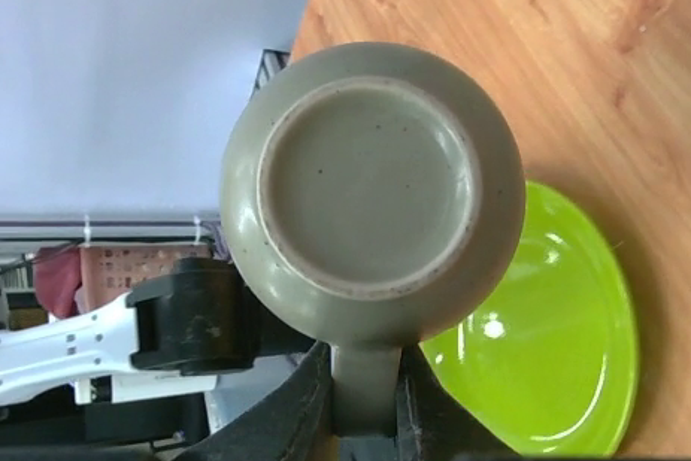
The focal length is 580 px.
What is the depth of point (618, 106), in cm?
24.2
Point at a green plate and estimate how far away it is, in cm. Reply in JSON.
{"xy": [541, 363], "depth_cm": 28.0}
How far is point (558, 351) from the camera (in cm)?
26.9
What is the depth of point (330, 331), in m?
0.11
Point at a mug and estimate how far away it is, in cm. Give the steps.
Pixel: (375, 190)
Edges: (293, 64), (450, 325)
Apparent size = sqrt((450 - 293)**2 + (325 - 64)**2) = 305 px
Actual size ~ 5.8 cm
Distance from the camera = focal length * actual size / apparent size = 580 * 5.8 / 305 = 11.0 cm
